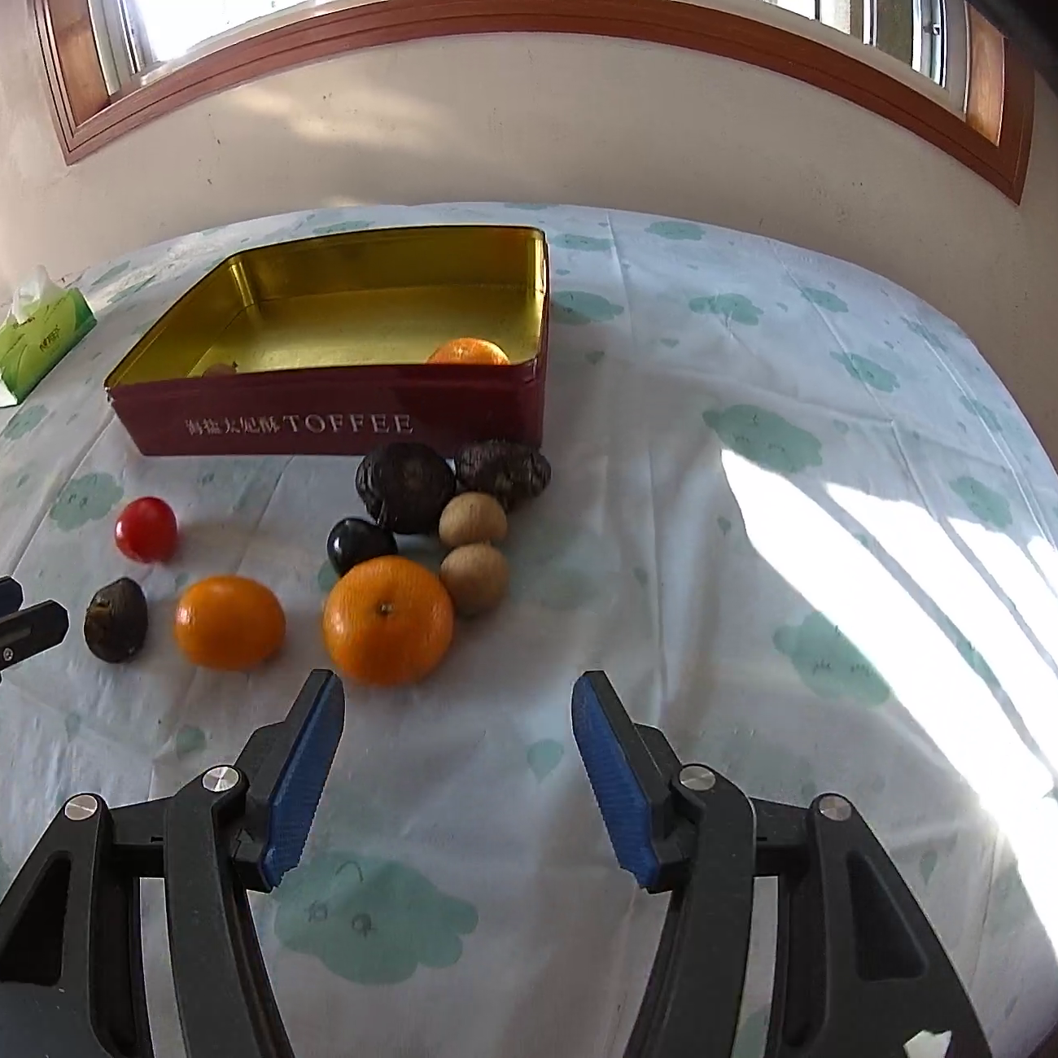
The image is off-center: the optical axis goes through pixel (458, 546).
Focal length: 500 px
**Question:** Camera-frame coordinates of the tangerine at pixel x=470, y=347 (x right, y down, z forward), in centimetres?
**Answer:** (0.7, -9.6, 22.2)

